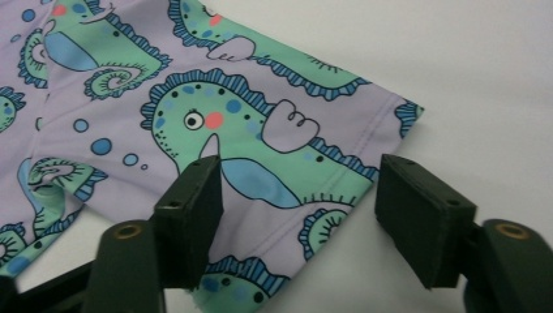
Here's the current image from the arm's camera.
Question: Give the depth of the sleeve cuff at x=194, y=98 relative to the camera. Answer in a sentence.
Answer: The sleeve cuff at x=194, y=98 is at a depth of 4.4 inches.

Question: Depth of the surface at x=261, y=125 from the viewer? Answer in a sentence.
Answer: The surface at x=261, y=125 lies at roughly 4.2 inches from the camera.

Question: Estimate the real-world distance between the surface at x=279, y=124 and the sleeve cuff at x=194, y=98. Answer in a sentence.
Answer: The distance of the surface at x=279, y=124 from the sleeve cuff at x=194, y=98 is about 1.4 inches.

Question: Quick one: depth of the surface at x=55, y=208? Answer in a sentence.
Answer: Looking through the camera, the surface at x=55, y=208 is about 3.9 inches away.

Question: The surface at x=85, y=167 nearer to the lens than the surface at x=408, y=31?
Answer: yes

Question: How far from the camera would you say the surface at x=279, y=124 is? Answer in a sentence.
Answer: The depth of the surface at x=279, y=124 is 4.1 inches.

